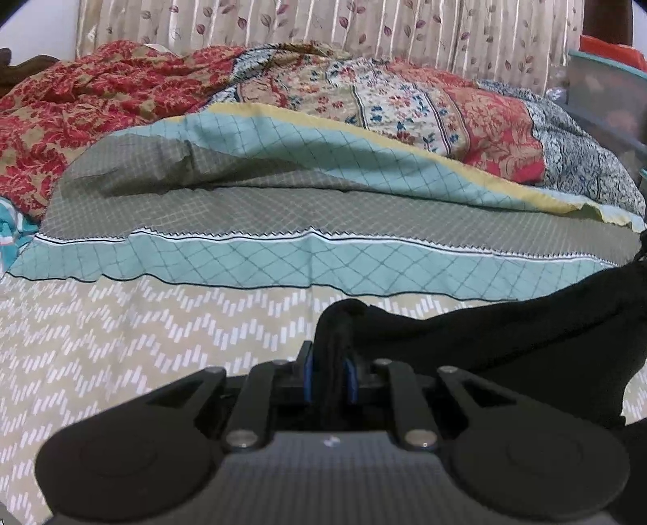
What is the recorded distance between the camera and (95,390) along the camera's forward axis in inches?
6.41

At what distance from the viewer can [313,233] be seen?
333mm

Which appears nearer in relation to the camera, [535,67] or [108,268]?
[108,268]

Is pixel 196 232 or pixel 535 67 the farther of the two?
pixel 535 67

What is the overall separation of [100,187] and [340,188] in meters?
0.38

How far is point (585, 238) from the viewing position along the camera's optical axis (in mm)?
374

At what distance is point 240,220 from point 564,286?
0.41 m

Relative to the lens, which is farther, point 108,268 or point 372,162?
point 372,162

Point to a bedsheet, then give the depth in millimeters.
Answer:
[120,348], 196 millimeters

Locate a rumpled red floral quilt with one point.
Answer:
(100, 92)

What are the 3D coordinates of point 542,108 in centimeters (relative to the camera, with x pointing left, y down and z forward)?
(-51.6, -37.9, 51.0)

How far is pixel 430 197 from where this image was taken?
406 millimetres

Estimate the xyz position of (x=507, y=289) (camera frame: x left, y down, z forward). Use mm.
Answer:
(-198, 27, 282)

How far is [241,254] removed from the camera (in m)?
0.30

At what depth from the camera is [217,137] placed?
1.313 feet

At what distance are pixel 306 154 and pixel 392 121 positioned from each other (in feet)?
0.48

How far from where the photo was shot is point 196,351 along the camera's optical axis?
0.670 ft

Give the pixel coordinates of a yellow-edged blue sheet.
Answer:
(323, 137)

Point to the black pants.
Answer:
[527, 331]

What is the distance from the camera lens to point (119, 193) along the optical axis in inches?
15.34

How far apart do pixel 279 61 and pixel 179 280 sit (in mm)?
565

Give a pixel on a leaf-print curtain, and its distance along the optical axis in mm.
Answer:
(323, 23), 787 mm
